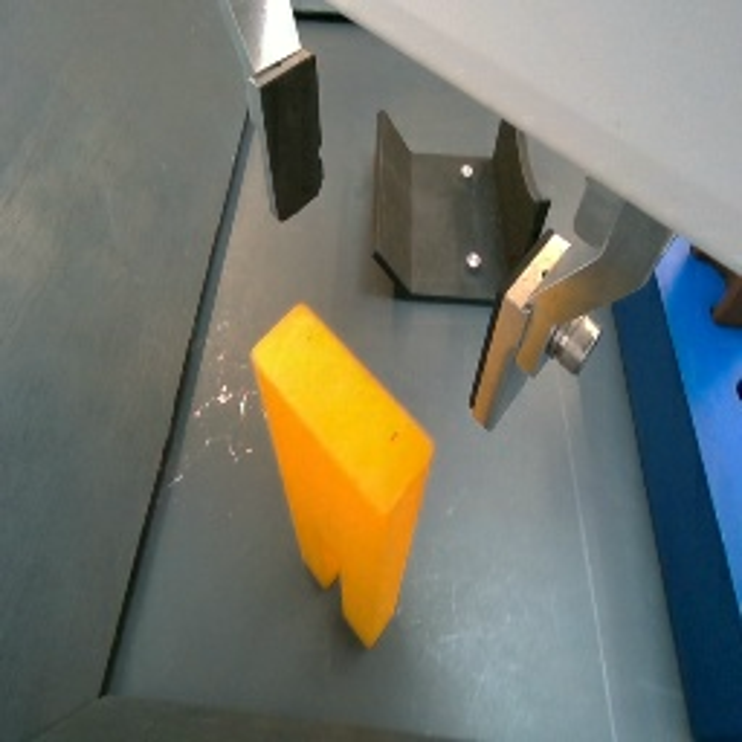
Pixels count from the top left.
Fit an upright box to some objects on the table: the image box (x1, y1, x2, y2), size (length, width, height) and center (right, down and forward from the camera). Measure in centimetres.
1. orange plastic block: [252, 304, 435, 646]; [5.4, 2.4, 15.0]; [-1.0, 4.8, 18.3] cm

